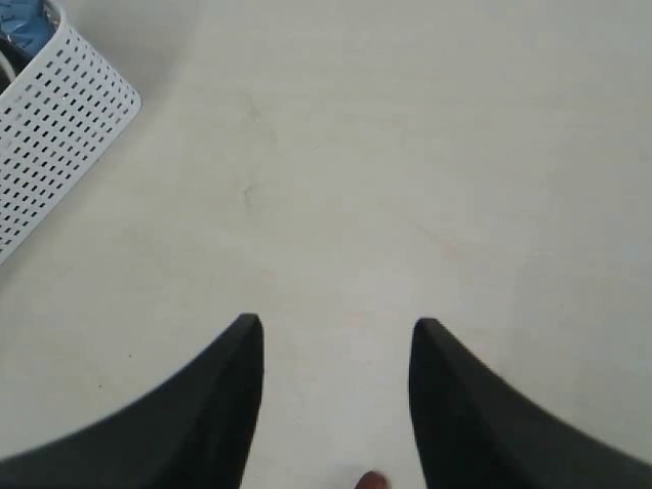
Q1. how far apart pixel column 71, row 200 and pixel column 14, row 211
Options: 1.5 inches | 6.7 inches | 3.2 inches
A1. 1.5 inches

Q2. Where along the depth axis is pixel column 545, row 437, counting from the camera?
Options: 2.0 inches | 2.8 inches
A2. 2.8 inches

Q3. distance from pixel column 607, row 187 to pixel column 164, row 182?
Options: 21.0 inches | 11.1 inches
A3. 11.1 inches

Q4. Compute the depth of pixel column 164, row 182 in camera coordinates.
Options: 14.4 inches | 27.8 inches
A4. 14.4 inches

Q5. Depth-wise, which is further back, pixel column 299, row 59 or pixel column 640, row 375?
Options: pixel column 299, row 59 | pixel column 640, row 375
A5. pixel column 299, row 59

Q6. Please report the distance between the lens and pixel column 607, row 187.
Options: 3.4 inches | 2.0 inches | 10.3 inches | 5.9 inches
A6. 10.3 inches

